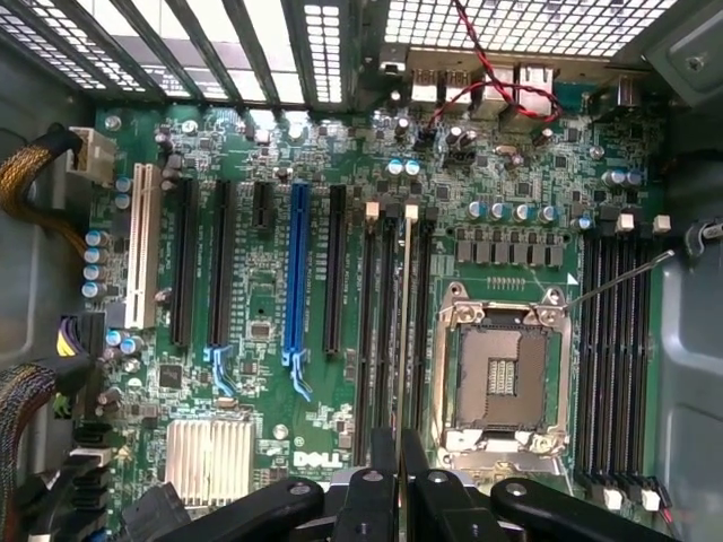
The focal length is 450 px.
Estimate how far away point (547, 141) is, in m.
0.250
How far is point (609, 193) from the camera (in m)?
0.253
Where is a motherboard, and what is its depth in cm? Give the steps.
Location: (307, 282)
Edges: (105, 319), (658, 289)
Span in pixels = √((658 - 105)² + (319 - 289)²) = 554 px
Physical span ≈ 31.0 cm
Distance from the camera = focal length · physical span / span in pixels = 450 · 31.0 / 554 = 25.2 cm
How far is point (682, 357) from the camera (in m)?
0.239
